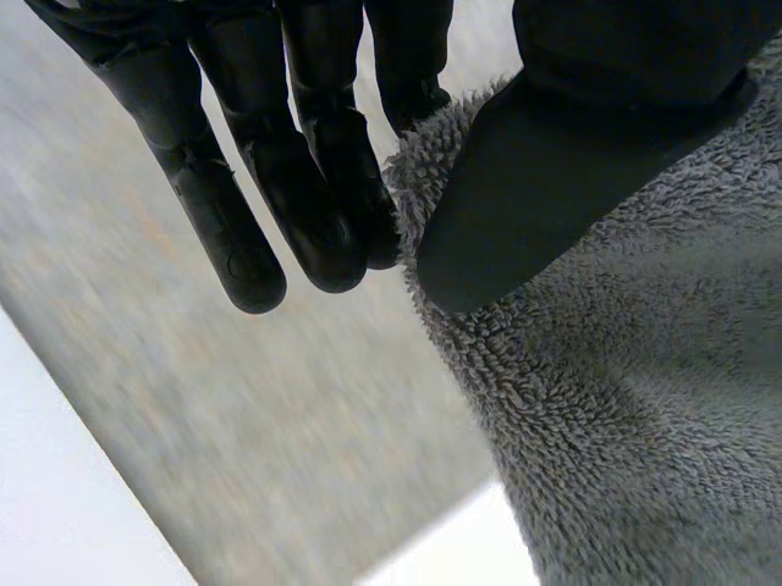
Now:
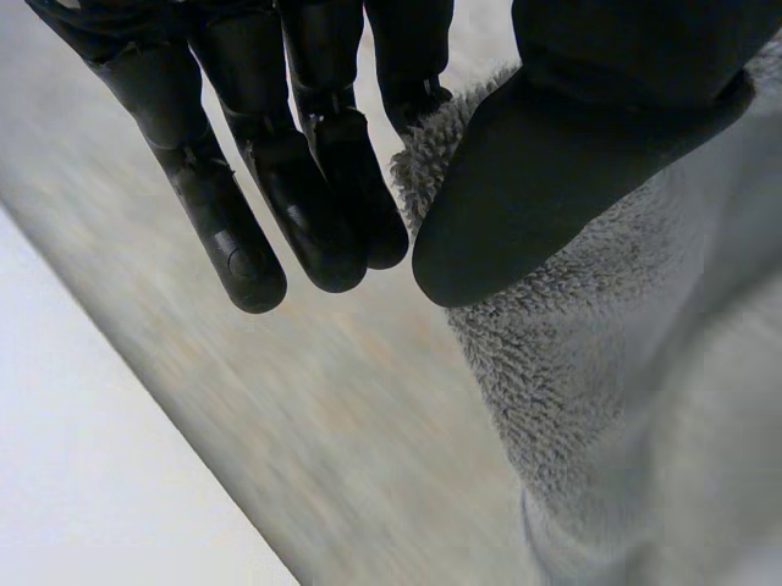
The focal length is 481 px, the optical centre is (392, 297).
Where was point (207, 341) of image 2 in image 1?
[67, 251]
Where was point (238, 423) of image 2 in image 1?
[88, 335]
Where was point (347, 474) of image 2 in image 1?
[188, 396]
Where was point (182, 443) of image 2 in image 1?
[21, 344]
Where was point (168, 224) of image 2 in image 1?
[40, 121]
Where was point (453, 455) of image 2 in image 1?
[283, 394]
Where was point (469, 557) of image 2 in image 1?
[278, 472]
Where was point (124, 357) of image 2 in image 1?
out of view
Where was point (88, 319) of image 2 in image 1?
out of view
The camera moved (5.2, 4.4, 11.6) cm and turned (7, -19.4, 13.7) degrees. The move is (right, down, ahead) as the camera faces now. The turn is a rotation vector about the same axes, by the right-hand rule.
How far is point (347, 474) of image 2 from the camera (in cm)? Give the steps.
In image 1: (188, 396)
Lens distortion: small
Corrected for the turn = (188, 396) rotated by (-7, 19.4, -13.7) degrees = (391, 475)
Parallax in x = 391 - 347 = 44 px
Pixels from centre = 391 - 392 = -1 px
Depth = (focal length × move right - pixels from centre × move ahead) / parallax = (481 × 5.2 - (-1) × 11.6) / 44 = (2501.2 - (-11.6)) / 44 = 2512.8 / 44 = 57.1 cm
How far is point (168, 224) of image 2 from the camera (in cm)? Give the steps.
In image 1: (40, 121)
Lens distortion: small
Corrected for the turn = (40, 121) rotated by (-7, 19.4, -13.7) degrees = (233, 262)
Parallax in x = 233 - 168 = 65 px
Pixels from centre = 233 - 392 = -159 px
Depth = (focal length × move right - pixels from centre × move ahead) / parallax = (481 × 5.2 - (-159) × 11.6) / 65 = (2501.2 - (-1844.4)) / 65 = 4345.6 / 65 = 66.9 cm
